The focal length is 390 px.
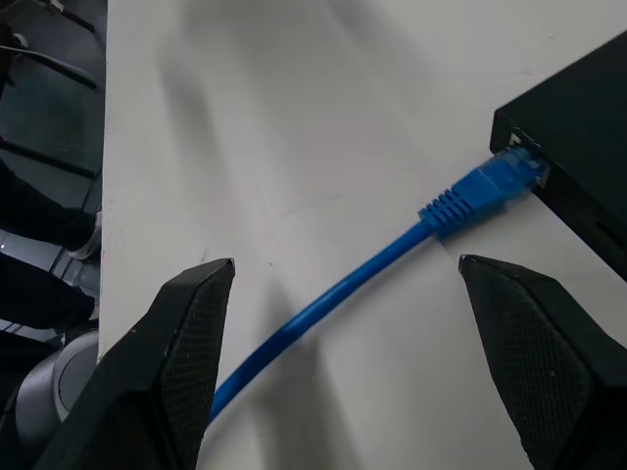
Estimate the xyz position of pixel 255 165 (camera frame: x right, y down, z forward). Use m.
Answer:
(-0.023, -0.029, 0.164)

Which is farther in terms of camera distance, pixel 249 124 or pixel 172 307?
pixel 249 124

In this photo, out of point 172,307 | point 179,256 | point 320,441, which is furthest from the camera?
point 179,256

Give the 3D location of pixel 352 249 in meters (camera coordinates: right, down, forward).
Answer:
(0.014, 0.005, 0.129)

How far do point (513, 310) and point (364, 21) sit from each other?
6.21 inches

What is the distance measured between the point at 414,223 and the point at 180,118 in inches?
5.35

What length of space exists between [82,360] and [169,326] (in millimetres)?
268

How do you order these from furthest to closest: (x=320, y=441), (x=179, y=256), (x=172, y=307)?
(x=179, y=256) → (x=320, y=441) → (x=172, y=307)

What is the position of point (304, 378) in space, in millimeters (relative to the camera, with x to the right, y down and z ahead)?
(-2, 43, 117)

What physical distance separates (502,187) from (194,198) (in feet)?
0.399

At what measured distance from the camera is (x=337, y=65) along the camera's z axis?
17.5 cm

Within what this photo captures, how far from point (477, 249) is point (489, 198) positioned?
0.053ft

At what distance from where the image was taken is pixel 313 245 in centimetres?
13.5

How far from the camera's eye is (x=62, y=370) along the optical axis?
0.918 ft

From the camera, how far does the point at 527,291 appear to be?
0.071 m

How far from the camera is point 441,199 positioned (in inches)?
4.44

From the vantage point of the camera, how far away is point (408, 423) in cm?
10.2

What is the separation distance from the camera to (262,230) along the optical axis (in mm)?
150

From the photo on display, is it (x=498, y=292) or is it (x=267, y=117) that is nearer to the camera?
(x=498, y=292)

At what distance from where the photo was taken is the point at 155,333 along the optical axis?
6.4 cm

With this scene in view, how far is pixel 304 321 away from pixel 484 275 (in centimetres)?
5.0

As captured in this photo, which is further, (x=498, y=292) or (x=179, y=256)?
(x=179, y=256)

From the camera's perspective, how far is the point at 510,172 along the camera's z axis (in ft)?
0.350
